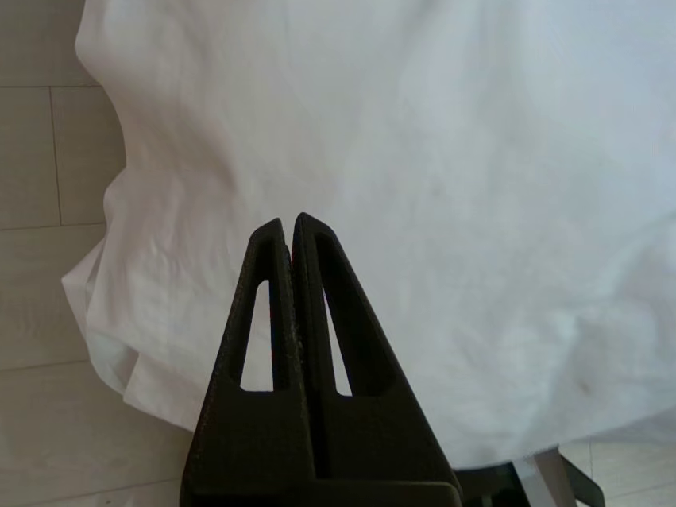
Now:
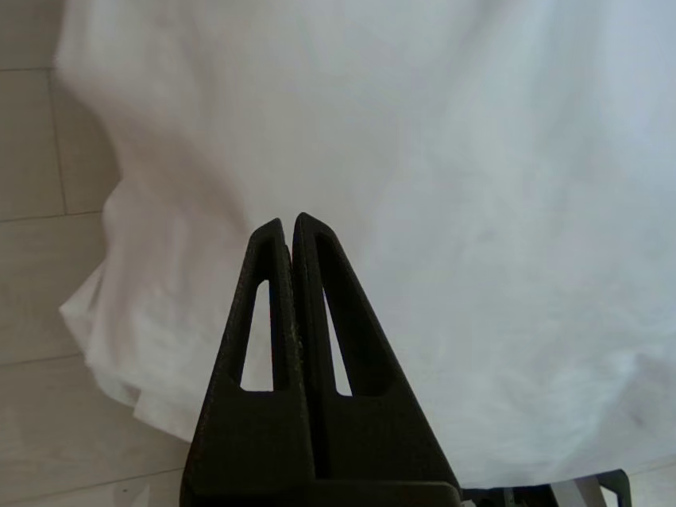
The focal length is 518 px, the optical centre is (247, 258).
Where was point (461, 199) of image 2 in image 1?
[412, 157]
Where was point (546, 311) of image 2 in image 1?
[491, 265]
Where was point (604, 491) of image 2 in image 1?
[579, 503]
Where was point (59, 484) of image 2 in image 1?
[43, 493]
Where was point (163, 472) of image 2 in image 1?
[147, 483]
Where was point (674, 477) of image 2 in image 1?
[653, 501]
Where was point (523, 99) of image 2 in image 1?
[460, 74]
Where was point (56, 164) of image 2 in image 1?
[54, 175]
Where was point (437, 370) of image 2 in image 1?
[399, 322]
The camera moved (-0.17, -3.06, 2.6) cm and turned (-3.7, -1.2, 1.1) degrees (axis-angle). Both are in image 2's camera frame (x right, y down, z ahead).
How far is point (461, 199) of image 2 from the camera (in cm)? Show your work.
Match in image 1: (412, 157)
Lens distortion: small
Without the rotation = (412, 157) rotated by (3.7, 1.2, -1.1) degrees = (424, 118)
Disparity in y = 118 - 199 = -81 px
Pixels from centre = 118 - 258 = -140 px
Depth = (focal length × move down - pixels from centre × move ahead) / disparity = (518 × (-3.06) - (-140) × 2.6) / (-81) = (-1585.08 - (-364)) / (-81) = -1221.08 / (-81) = 15.1 cm
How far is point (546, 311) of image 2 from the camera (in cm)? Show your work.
Match in image 1: (491, 265)
Lens distortion: small
Without the rotation = (491, 265) rotated by (3.7, 1.2, -1.1) degrees = (505, 227)
Disparity in y = 227 - 311 = -84 px
Pixels from centre = 227 - 258 = -31 px
Depth = (focal length × move down - pixels from centre × move ahead) / disparity = (518 × (-3.06) - (-31) × 2.6) / (-84) = (-1585.08 - (-80.6)) / (-84) = -1504.48 / (-84) = 17.9 cm
